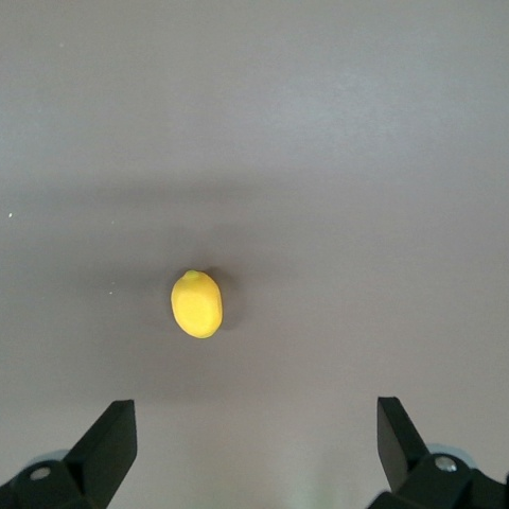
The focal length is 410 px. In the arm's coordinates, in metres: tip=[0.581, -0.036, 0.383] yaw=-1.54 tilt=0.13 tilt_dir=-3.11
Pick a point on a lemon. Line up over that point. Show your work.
Lemon: at (194, 297)
Where the gripper would land: (272, 229)
Offset right in the picture: about -0.097 m
Offset up in the picture: about -0.075 m
Picture right, in the arm's axes = (cos(yaw), sin(yaw)) = (cos(-1.54), sin(-1.54)) = (0.031, -1.000)
Picture up, in the arm's axes = (-sin(yaw), cos(yaw)) = (1.000, 0.031)
Move = offset right * picture right + offset up * picture up = -0.097 * (0.031, -1.000) + (-0.075) * (1.000, 0.031) = (-0.078, 0.095) m
Goal = tip + move = (0.581, -0.036) + (-0.078, 0.095) = (0.503, 0.059) m
Length of the move = sqrt((-0.078)^2 + 0.095^2) = 0.123 m
Lined up before the move (within 0.02 m)? 0.123 >= 0.02, so no
